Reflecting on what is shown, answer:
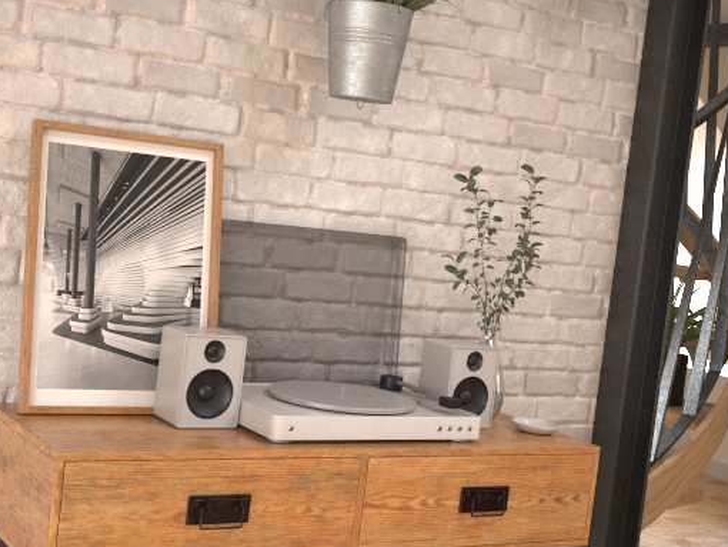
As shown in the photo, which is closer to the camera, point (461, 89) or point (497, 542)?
point (497, 542)

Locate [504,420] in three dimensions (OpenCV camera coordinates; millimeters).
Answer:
(343, 358, 3073)

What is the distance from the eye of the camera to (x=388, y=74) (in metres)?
2.71

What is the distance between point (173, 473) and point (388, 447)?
0.47 metres

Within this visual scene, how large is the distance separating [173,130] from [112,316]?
1.41 ft

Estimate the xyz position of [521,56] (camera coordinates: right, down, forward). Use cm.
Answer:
(40, -55, 319)

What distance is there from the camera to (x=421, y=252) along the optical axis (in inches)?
122

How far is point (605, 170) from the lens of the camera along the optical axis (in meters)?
3.39

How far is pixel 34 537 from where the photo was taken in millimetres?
2271

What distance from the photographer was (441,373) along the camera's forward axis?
2.88 metres

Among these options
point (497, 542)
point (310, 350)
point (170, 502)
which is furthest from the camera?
point (310, 350)

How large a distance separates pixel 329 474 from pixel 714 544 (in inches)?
159

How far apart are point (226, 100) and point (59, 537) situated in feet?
3.41

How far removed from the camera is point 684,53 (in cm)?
343

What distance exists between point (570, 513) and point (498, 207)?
81 centimetres

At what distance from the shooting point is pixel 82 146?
259cm

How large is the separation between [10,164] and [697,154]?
6.55m

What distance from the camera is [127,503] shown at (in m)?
2.28

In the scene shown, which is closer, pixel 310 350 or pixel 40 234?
pixel 40 234

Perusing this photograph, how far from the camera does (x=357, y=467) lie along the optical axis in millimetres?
2531

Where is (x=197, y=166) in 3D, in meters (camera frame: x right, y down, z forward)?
(-0.36, -0.23, 2.73)

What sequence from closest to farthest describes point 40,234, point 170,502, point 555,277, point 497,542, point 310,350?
point 170,502 < point 40,234 < point 497,542 < point 310,350 < point 555,277

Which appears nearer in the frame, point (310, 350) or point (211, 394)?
point (211, 394)
